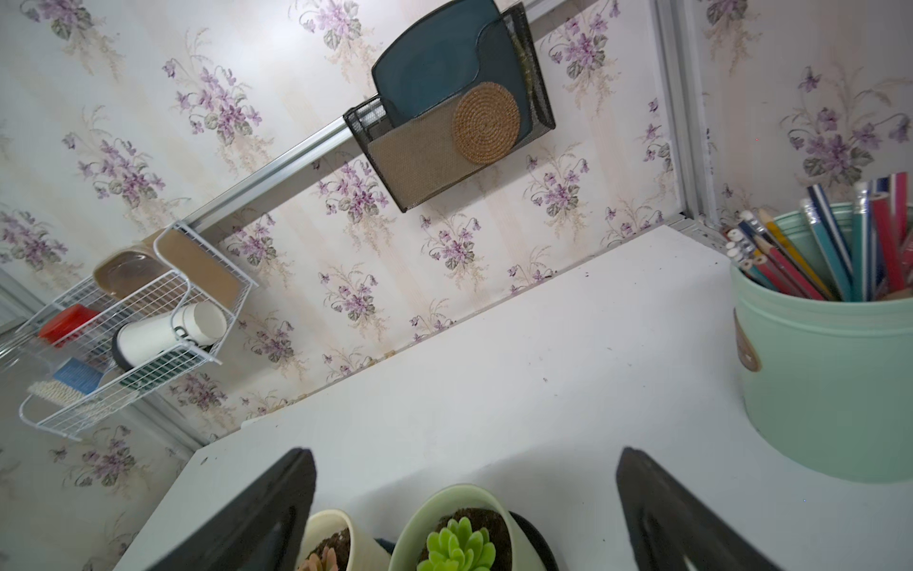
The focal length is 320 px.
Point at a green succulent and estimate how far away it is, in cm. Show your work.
Position in the image: (459, 546)
Opposite edges: (425, 543), (493, 543)
Span in pixels = 493 − 425 = 68 px
Physical span ≈ 5.1 cm
Distance = focal length × physical span ÷ span in pixels = 320 × 5.1 ÷ 68 = 24.0 cm
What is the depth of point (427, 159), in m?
0.471
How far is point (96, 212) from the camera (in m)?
0.570
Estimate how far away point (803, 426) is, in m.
0.231
